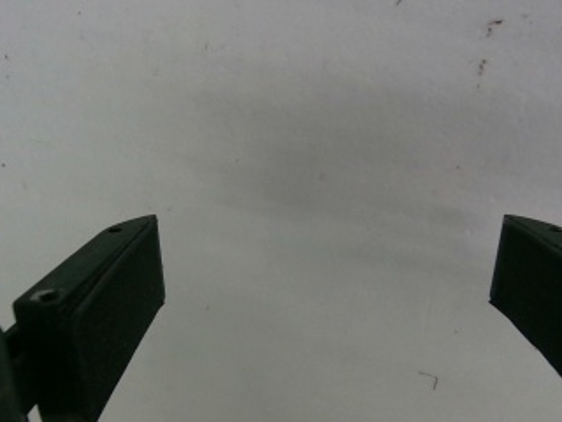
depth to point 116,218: 0.150 m
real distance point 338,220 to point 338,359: 0.054 m
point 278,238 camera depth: 0.135 m
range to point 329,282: 0.134 m
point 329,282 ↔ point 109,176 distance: 0.091 m
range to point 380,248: 0.127 m
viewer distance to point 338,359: 0.141 m
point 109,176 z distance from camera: 0.146 m
